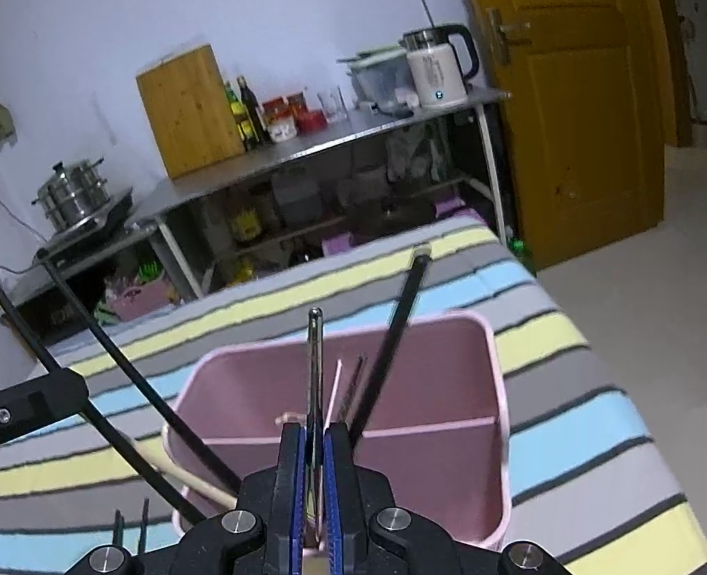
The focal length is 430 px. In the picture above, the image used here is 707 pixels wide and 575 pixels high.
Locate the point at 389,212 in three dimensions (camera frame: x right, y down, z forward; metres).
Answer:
(0.119, -0.243, 1.375)

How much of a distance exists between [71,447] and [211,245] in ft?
3.831

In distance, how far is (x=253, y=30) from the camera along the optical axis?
1.308 meters

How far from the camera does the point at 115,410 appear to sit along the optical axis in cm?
42.6

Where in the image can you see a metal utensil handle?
(314, 371)

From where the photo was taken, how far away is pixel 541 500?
0.737 ft

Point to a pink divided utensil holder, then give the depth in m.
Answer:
[437,371], 0.200 m

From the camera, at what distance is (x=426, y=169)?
1.513 meters

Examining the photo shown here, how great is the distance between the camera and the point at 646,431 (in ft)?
0.776

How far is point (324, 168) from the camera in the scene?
1527 millimetres

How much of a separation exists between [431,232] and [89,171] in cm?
121.2

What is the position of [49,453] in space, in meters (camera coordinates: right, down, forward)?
(-0.364, 0.194, 0.388)

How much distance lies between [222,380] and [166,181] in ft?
4.855

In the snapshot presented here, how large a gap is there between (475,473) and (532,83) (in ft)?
4.560

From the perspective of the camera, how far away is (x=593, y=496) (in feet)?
0.694

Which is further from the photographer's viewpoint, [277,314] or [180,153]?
[180,153]

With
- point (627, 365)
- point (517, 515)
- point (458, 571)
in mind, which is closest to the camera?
point (458, 571)

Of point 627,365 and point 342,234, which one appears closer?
point 627,365

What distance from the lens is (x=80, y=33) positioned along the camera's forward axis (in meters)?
1.156
